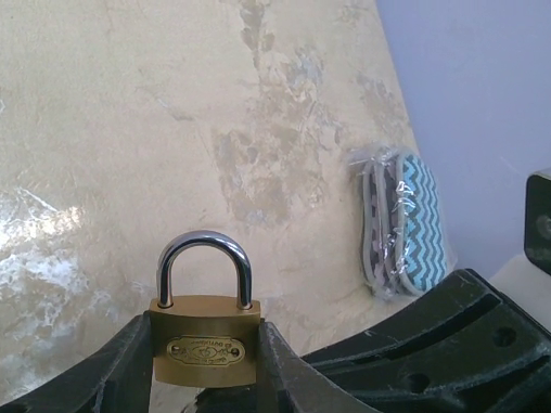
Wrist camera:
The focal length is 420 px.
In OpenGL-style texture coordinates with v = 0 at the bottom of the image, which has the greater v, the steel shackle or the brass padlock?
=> the steel shackle
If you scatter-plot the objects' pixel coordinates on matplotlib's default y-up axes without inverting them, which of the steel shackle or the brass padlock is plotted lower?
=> the steel shackle
